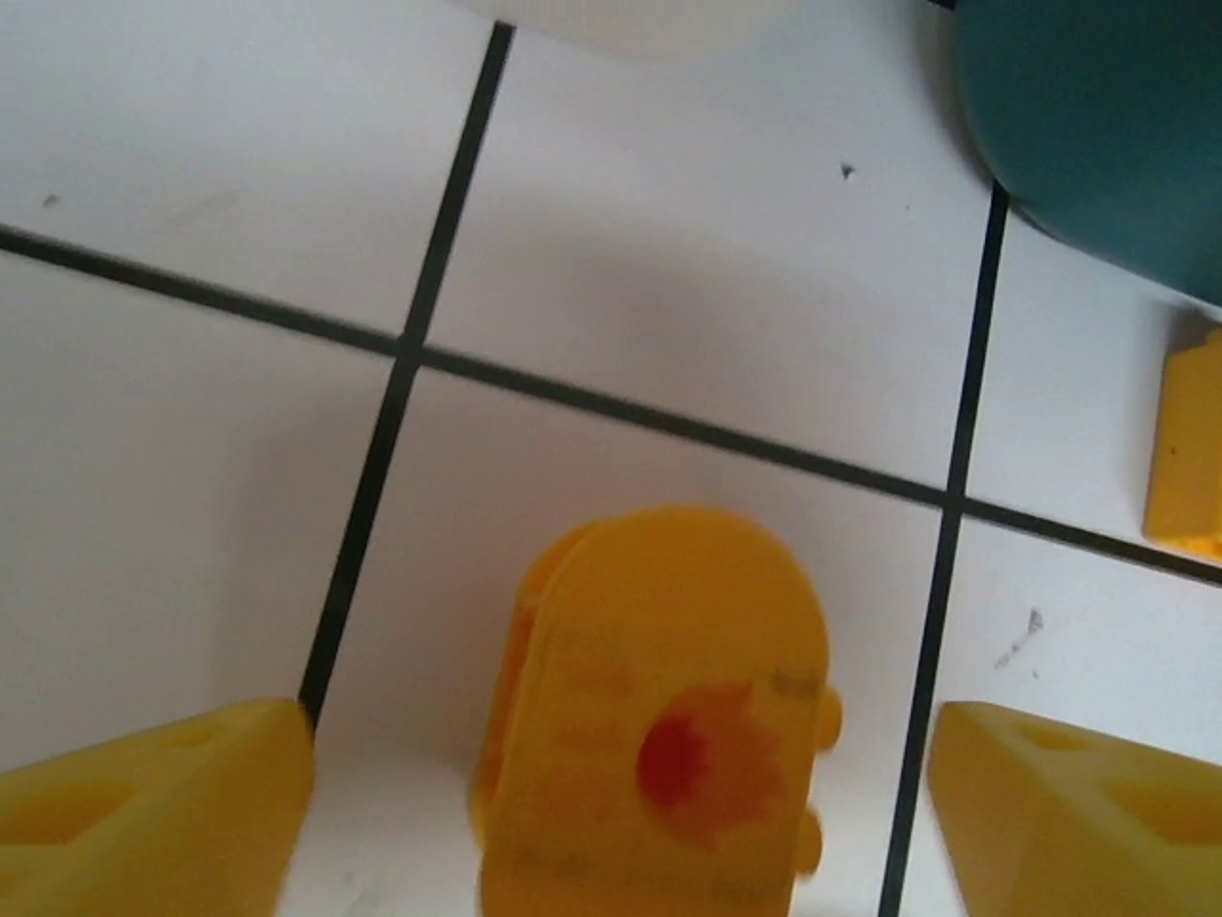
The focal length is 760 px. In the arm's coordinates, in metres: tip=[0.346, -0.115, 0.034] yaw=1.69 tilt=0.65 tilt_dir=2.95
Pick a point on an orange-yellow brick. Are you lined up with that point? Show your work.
Orange-yellow brick: pixel (659, 736)
Where the gripper would land if lowered straight down: (618, 738)
Error right in the picture: about 0.004 m
Error up in the picture: about 0.002 m
Picture right, in the arm's axes = (cos(yaw), sin(yaw)) = (cos(1.69), sin(1.69)) = (-0.119, 0.993)
Picture up, in the arm's axes = (-sin(yaw), cos(yaw)) = (-0.993, -0.119)
Move = error right * picture right + error up * picture up = 0.004 * (-0.119, 0.993) + 0.002 * (-0.993, -0.119) = (-0.002, 0.004) m
Goal = tip + move = (0.346, -0.115) + (-0.002, 0.004) = (0.344, -0.111) m
Length of the move = sqrt((-0.002)^2 + 0.004^2) = 0.004 m
Lined up (within 0.02 m)? 0.004 < 0.02, so yes
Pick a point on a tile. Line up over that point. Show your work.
Tile: pixel (669, 249)
Where the gripper would land if lowered straight down: (618, 738)
Error right in the picture: about 0.015 m
Error up in the picture: about 0.077 m
Picture right, in the arm's axes = (cos(yaw), sin(yaw)) = (cos(1.69), sin(1.69)) = (-0.119, 0.993)
Picture up, in the arm's axes = (-sin(yaw), cos(yaw)) = (-0.993, -0.119)
Move = error right * picture right + error up * picture up = 0.015 * (-0.119, 0.993) + 0.077 * (-0.993, -0.119) = (-0.078, 0.006) m
Goal = tip + move = (0.346, -0.115) + (-0.078, 0.006) = (0.268, -0.109) m
Length of the move = sqrt((-0.078)^2 + 0.006^2) = 0.078 m
Lined up to begin with (within 0.02 m)? 0.078 >= 0.02, so no
